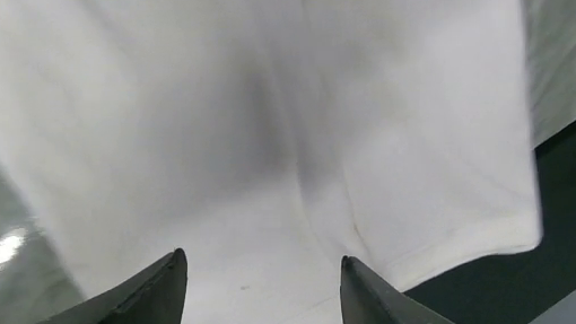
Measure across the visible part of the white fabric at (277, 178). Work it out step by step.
Physical span ≈ 25.8 cm
Edge pixels: (10, 178), (533, 178)
Span in the image = 533 − 10 = 523 px
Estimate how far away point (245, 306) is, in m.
0.23
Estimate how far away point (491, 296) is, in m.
0.27
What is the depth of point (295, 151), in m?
0.20
